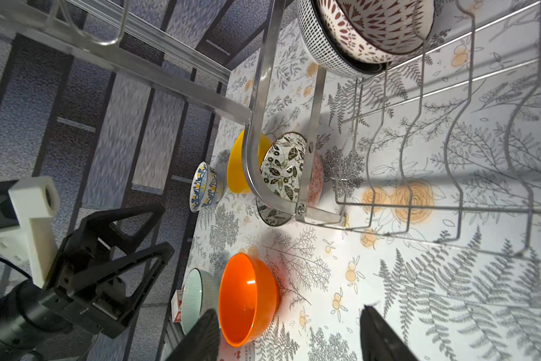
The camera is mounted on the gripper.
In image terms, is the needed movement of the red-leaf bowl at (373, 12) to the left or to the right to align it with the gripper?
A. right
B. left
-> B.
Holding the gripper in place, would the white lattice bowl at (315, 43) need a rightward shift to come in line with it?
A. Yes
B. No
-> B.
